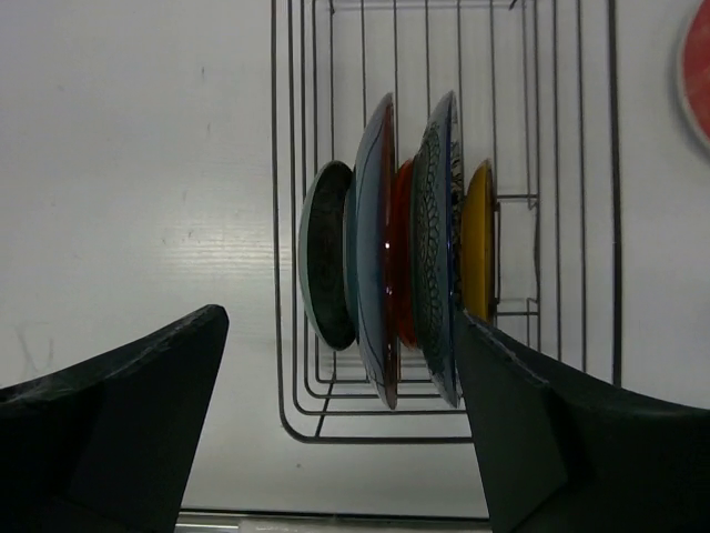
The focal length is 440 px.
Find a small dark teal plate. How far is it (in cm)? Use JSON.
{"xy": [324, 270], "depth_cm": 28.3}
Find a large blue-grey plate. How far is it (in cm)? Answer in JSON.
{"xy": [372, 261], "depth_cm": 23.0}
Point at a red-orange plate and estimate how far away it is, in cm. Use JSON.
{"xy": [402, 250], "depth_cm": 25.8}
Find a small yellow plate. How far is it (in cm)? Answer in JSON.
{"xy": [479, 238], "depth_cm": 29.1}
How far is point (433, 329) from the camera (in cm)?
22.8
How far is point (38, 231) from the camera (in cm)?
43.1
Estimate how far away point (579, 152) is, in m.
0.422
